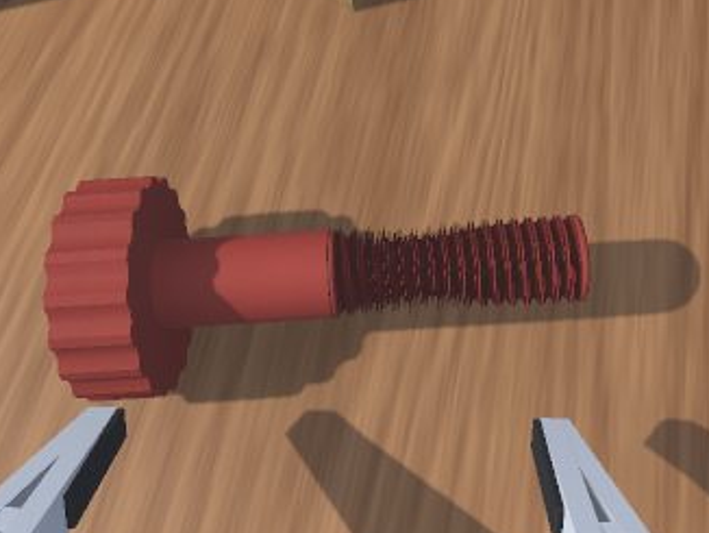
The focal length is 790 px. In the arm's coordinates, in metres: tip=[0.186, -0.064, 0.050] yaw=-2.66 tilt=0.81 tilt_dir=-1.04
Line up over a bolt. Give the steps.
Bolt: at (264, 277)
Where the gripper would land if lowered vertically: (345, 456)
Offset right in the image ≈ -0.013 m
Offset up in the image ≈ 0.023 m
Image right, in the arm's axes = (cos(yaw), sin(yaw)) = (cos(-2.66), sin(-2.66)) = (-0.886, -0.463)
Image up, in the arm's axes = (-sin(yaw), cos(yaw)) = (0.463, -0.886)
Move = offset right × image right + offset up × image up = -0.013 × (-0.886, -0.463) + 0.023 × (0.463, -0.886) = (0.022, -0.014) m
Goal = tip + move = (0.186, -0.064) + (0.022, -0.014) = (0.208, -0.078) m
Length of the move = √(0.022² + (-0.014)²) = 0.026 m
Lined up before moving (within 0.02 m)? 0.026 ≥ 0.02, so no
